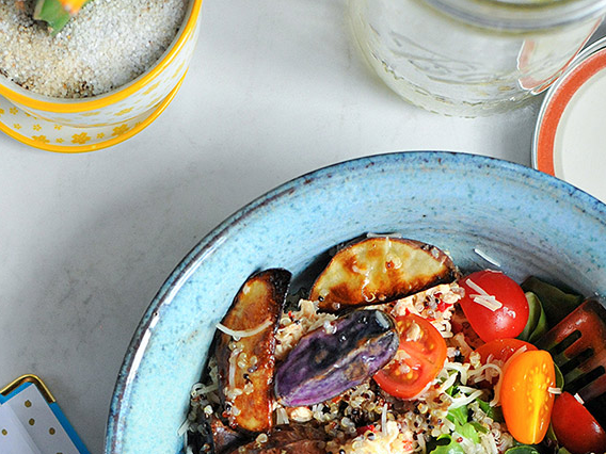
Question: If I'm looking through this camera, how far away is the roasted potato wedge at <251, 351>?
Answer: 43.5 centimeters.

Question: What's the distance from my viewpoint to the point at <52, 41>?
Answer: 44.1 centimeters.

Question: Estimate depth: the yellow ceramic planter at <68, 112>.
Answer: 44.2 centimeters.

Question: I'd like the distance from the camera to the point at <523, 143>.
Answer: 48.8 centimeters.

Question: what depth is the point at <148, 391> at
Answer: 42.8 centimeters.

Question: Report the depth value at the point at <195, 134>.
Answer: 48.8 centimeters.

